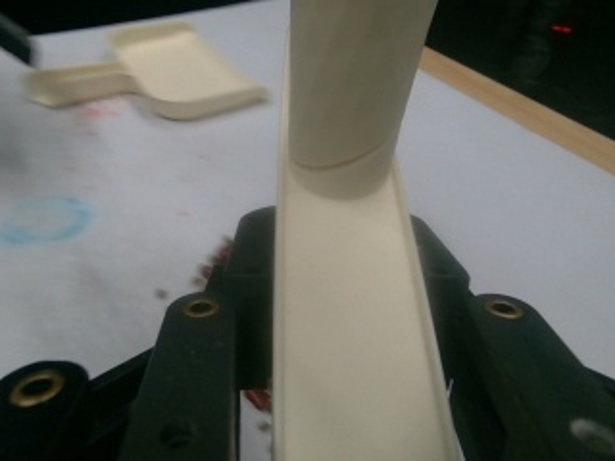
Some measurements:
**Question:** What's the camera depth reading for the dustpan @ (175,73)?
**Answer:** 40.5 cm

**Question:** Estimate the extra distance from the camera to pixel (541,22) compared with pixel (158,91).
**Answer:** 125.1 cm

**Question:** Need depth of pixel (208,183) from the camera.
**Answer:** 29.7 cm

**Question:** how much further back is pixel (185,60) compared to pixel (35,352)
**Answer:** 22.9 cm

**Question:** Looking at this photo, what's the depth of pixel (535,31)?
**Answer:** 165.5 cm

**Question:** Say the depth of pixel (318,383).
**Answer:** 6.9 cm

